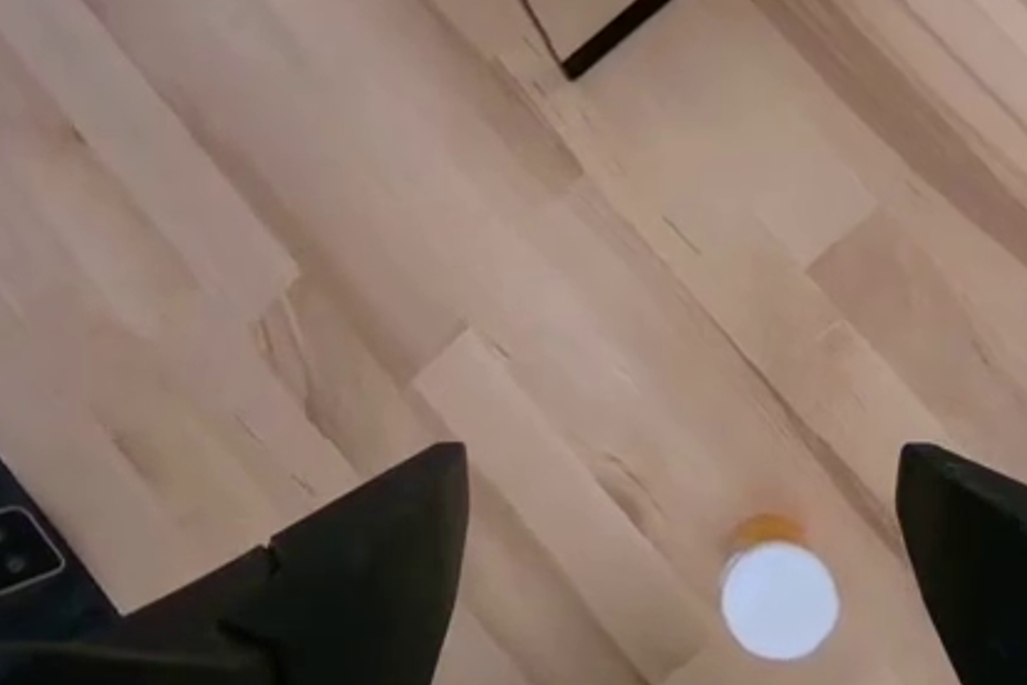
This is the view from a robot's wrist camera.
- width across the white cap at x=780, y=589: 4.4 centimetres
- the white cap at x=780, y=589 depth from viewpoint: 31.3 centimetres
